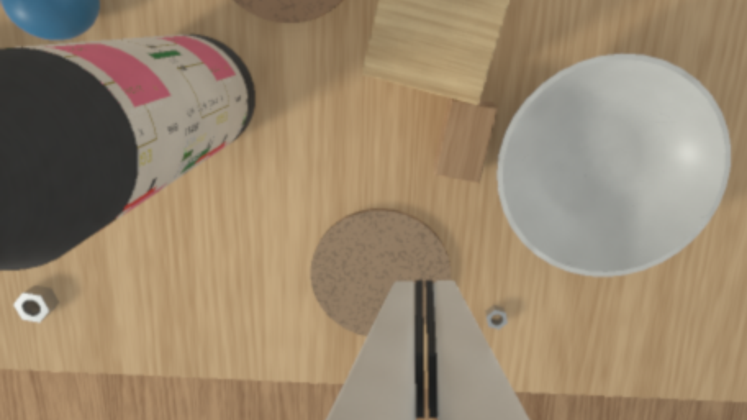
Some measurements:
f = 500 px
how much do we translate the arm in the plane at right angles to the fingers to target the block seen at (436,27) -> right by 0.006 m; up by 0.084 m
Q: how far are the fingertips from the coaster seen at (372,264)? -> about 0.173 m
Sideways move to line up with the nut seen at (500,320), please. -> right by 0.052 m
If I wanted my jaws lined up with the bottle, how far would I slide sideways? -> left by 0.101 m
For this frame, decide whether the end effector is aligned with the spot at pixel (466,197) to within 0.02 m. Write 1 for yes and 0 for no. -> 0
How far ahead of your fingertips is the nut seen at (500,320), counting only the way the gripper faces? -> about 0.160 m
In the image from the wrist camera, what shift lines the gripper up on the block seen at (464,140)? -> right by 0.024 m; up by 0.022 m
